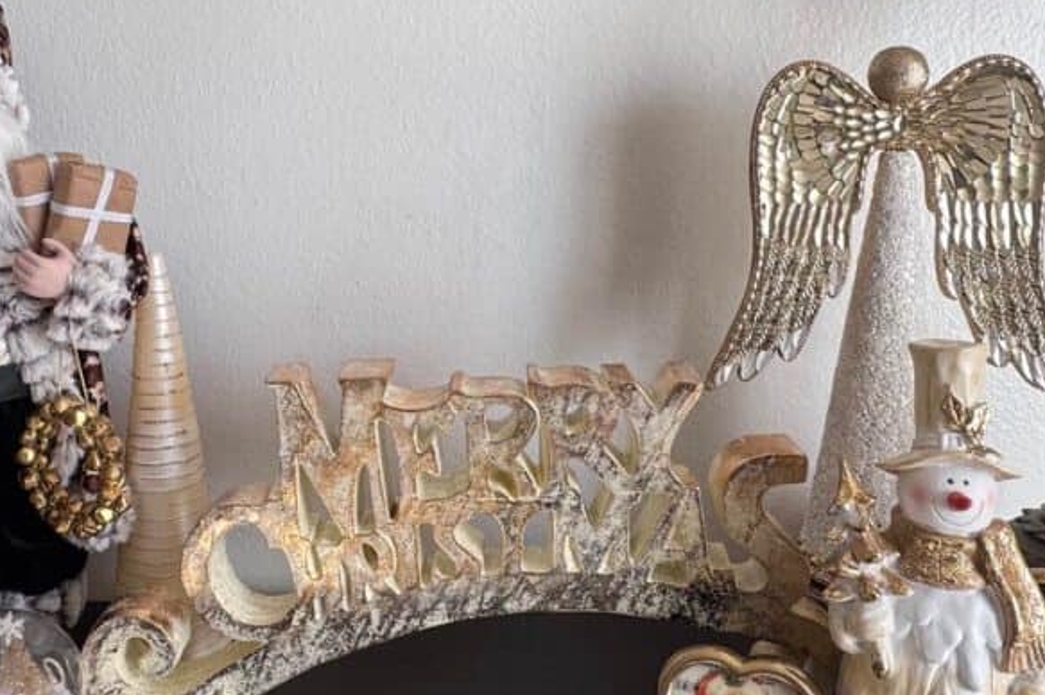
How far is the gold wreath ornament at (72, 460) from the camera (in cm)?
67.7
